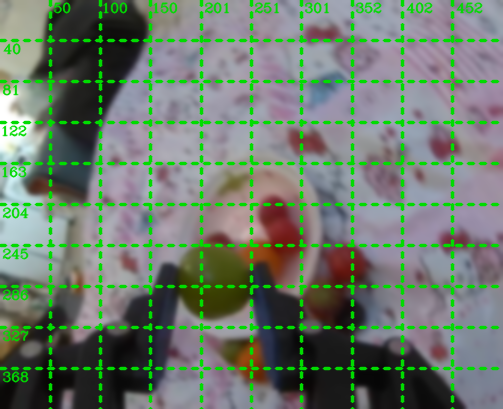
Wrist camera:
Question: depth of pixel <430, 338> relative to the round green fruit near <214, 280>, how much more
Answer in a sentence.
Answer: Pixel <430, 338> is more remote from the camera than the round green fruit near <214, 280> by 4.6 centimeters.

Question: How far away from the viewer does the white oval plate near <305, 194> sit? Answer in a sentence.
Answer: The white oval plate near <305, 194> lies at roughly 27.9 centimeters from the camera.

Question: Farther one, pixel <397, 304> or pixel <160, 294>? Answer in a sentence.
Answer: Looking at pixel <397, 304> and pixel <160, 294>, the one further back is pixel <397, 304>.

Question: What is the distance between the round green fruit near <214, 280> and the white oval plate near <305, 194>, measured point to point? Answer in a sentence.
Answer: A straight line from the round green fruit near <214, 280> to the white oval plate near <305, 194> would be 18.0 centimeters long.

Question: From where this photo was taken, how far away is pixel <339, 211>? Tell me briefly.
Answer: The distance between the lens and pixel <339, 211> is 26.4 centimeters.

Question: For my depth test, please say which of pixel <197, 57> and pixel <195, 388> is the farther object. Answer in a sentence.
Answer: As for pixel <197, 57> and pixel <195, 388>, the farther away is pixel <197, 57>.

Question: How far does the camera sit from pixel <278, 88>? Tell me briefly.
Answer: The z-distance from the camera to pixel <278, 88> is 35.3 centimeters.

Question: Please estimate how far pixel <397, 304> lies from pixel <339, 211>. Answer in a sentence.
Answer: The actual distance between pixel <397, 304> and pixel <339, 211> is close to 10.1 centimeters.

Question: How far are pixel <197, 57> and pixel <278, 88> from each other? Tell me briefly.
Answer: Going straight from pixel <197, 57> to pixel <278, 88> covers 27.9 centimeters.

